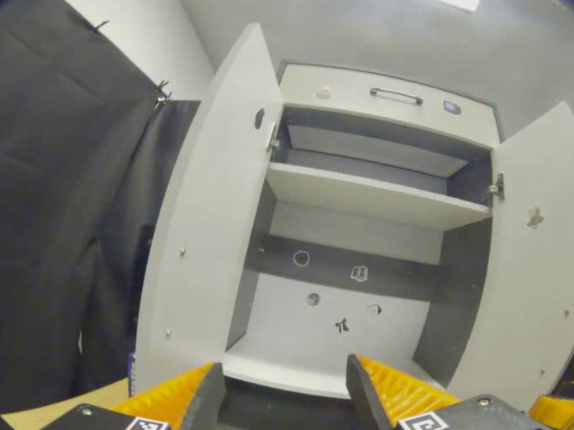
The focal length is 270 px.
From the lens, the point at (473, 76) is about 80.9cm away.
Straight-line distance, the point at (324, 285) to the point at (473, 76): 118.3cm.
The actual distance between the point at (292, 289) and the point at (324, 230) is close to 12.3cm.
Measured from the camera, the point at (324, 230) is 44.4cm away.
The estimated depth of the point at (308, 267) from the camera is 42.9cm.
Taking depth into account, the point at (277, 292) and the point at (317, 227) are 14.0cm apart.
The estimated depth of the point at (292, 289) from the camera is 42.3cm.
